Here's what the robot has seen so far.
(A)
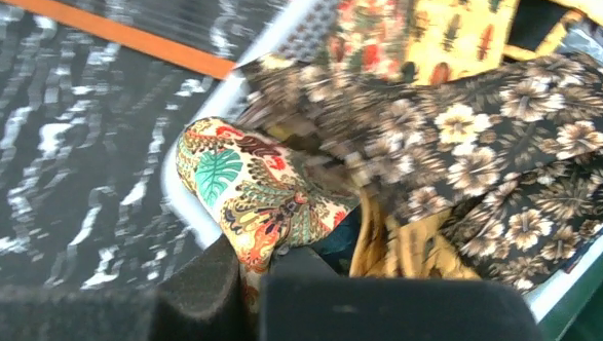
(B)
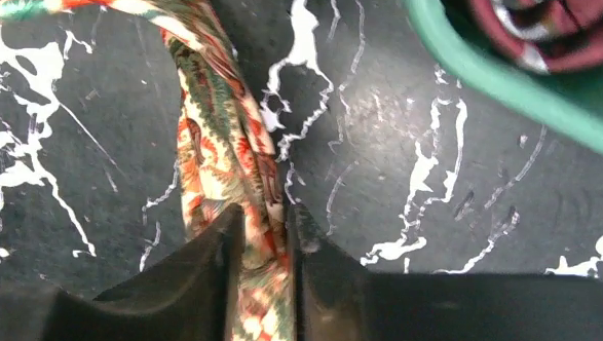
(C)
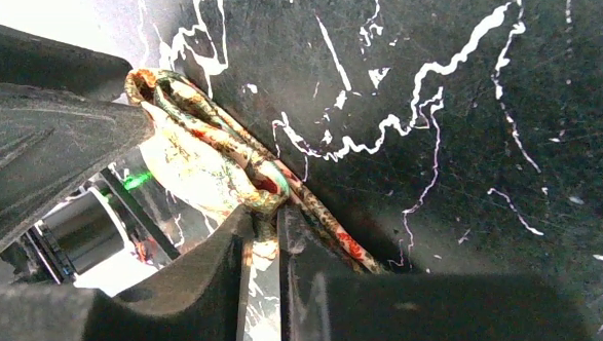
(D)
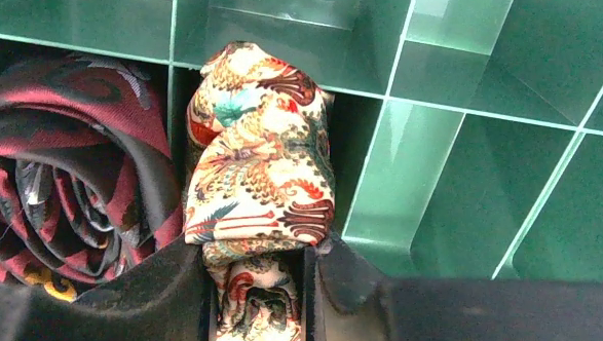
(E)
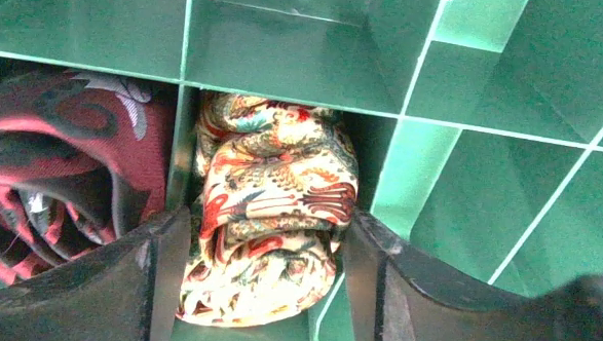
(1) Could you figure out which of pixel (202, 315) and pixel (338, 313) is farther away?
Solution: pixel (338, 313)
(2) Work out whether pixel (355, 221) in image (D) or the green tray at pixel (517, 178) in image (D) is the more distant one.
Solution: pixel (355, 221) in image (D)
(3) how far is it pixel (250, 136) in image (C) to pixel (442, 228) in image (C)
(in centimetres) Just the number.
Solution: 8
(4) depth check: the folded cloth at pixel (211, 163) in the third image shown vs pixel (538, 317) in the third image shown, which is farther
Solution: folded cloth at pixel (211, 163) in the third image shown
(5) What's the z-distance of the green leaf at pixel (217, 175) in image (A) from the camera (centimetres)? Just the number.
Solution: 11
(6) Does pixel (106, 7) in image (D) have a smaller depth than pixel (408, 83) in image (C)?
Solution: no
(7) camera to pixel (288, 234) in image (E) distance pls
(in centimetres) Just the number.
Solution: 14
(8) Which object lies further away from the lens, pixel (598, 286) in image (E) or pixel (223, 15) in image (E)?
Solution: pixel (223, 15) in image (E)
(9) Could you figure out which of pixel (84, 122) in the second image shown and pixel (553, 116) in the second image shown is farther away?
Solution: pixel (84, 122) in the second image shown
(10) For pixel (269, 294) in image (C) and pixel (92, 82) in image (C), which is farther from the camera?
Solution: pixel (269, 294) in image (C)
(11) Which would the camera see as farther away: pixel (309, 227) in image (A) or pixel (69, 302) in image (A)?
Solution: pixel (309, 227) in image (A)
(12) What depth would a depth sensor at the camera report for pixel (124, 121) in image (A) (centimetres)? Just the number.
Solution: 46
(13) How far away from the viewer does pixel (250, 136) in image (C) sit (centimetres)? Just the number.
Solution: 16
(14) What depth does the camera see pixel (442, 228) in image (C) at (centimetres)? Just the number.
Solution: 11
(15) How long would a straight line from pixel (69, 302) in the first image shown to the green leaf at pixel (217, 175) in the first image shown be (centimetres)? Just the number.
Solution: 8
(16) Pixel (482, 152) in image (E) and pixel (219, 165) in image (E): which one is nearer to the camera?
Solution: pixel (219, 165) in image (E)
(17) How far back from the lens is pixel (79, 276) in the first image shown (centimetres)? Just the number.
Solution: 46
